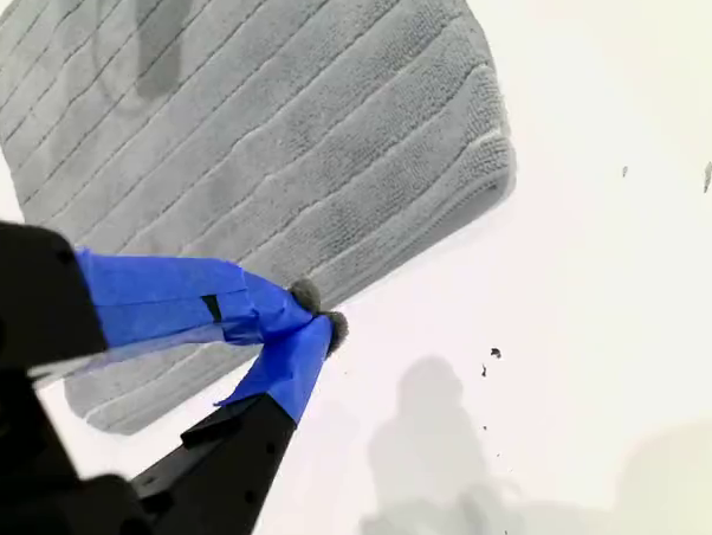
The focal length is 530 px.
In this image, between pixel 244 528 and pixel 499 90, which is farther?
pixel 499 90

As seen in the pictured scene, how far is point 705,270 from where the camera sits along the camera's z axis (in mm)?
164

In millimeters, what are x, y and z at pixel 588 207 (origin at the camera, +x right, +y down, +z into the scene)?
(80, -21, 183)

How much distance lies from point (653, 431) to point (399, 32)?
17.9 centimetres

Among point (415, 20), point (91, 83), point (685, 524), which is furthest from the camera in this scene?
point (91, 83)

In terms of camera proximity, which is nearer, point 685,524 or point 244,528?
point 244,528

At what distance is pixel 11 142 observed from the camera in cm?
37.0

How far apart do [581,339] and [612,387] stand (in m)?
0.018

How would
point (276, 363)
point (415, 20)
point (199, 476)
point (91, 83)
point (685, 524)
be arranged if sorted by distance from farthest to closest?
point (91, 83), point (415, 20), point (685, 524), point (276, 363), point (199, 476)

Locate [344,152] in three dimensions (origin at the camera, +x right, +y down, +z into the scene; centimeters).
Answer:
(-0.5, -5.1, 23.8)

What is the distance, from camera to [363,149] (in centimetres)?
23.2

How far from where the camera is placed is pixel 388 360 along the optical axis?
218 millimetres

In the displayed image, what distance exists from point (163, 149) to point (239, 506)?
0.250 metres

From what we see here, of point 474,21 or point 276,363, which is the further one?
point 474,21

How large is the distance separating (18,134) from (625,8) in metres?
0.370

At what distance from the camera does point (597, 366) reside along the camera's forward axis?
0.586 ft

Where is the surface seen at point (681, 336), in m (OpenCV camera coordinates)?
(0.102, 0.022, 0.167)

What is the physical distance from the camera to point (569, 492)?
0.591ft

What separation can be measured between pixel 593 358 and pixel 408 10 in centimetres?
15.7

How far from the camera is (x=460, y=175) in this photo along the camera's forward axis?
205mm

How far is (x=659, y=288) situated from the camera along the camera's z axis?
0.561 ft

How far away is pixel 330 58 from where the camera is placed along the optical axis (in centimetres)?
24.7

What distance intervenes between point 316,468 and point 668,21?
212 millimetres
